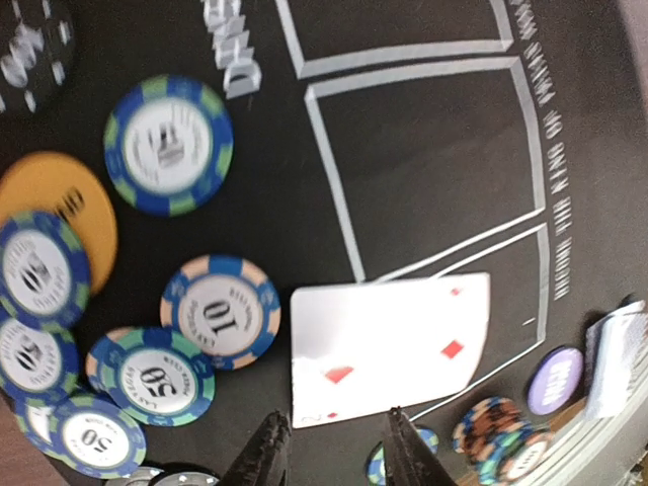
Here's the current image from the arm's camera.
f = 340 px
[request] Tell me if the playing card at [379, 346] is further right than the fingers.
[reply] Yes.
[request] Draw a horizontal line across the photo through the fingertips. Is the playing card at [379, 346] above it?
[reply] Yes.
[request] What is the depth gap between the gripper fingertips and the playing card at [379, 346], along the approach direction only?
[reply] 3.8 centimetres forward.
